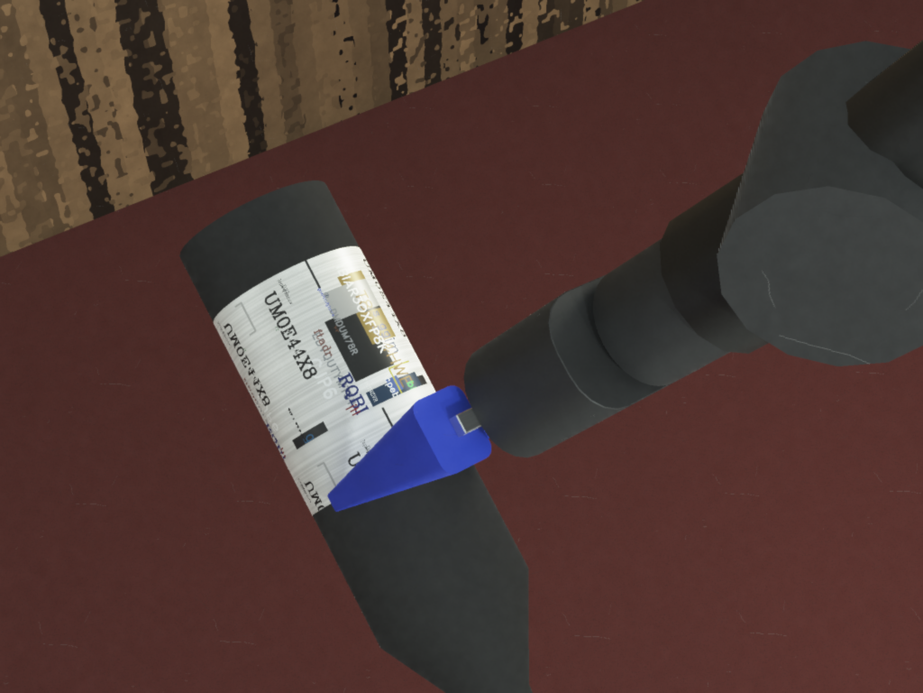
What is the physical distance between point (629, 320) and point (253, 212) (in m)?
0.239

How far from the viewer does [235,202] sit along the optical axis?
8.380ft

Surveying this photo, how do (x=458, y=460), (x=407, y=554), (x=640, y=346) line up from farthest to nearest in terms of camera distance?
1. (x=407, y=554)
2. (x=458, y=460)
3. (x=640, y=346)

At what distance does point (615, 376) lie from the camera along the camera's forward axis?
0.588m

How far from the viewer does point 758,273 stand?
1.639 ft

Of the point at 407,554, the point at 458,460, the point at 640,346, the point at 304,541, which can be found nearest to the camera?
the point at 640,346

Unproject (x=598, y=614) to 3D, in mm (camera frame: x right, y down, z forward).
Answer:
(186, 365, 1942)

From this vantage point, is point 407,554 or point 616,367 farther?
point 407,554

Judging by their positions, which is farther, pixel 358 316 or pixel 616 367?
pixel 358 316

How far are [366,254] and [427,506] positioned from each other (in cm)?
176.5

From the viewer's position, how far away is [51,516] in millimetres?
2066

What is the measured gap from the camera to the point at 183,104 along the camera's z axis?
248.4 cm

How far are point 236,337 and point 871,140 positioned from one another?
0.368 m

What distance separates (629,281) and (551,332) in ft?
0.123

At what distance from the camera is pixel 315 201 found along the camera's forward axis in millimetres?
745

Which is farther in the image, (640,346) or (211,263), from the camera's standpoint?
(211,263)

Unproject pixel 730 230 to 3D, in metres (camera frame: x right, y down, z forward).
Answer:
(0.092, -0.040, 0.490)

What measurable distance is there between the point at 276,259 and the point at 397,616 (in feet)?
0.623

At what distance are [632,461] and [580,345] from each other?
1.569m

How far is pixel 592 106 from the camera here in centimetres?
274.4

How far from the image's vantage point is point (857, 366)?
2.261 metres

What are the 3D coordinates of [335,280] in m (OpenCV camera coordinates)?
(-0.064, -0.034, 0.731)

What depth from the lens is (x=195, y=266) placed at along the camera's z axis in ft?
2.443
